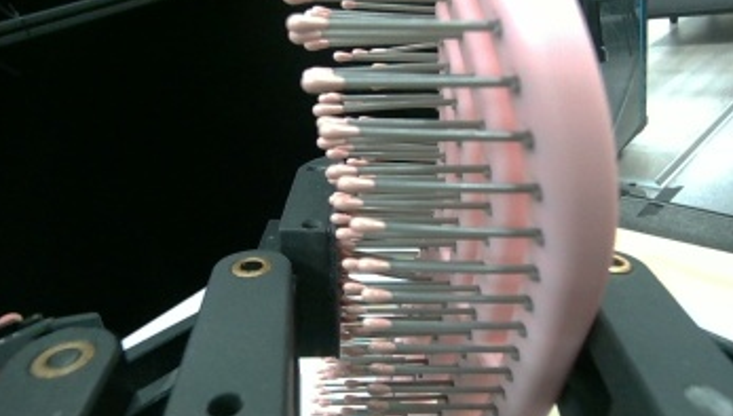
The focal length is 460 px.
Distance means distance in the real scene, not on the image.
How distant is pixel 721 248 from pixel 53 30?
1815 millimetres

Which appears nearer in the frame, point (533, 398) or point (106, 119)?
point (533, 398)

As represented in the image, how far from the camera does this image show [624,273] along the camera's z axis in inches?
2.87

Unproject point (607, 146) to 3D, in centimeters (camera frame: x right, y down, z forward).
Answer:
(2.8, -0.7, 5.3)

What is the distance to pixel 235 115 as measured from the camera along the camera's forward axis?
1.199 m

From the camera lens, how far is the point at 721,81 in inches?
91.42

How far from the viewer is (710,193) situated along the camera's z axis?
158.7 cm

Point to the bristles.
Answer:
(421, 205)

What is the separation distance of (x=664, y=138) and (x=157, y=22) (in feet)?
6.662

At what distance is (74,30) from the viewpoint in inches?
37.45

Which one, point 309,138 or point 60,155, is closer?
point 60,155

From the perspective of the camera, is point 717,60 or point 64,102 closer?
point 64,102

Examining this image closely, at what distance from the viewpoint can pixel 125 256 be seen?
1.187 m

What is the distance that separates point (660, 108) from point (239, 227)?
2.112 meters

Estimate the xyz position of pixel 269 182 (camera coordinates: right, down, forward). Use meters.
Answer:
(-0.274, -0.072, 1.303)

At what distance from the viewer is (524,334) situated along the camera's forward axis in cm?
6.8

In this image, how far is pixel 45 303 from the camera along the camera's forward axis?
1116 millimetres

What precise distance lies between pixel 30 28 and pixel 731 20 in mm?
3941
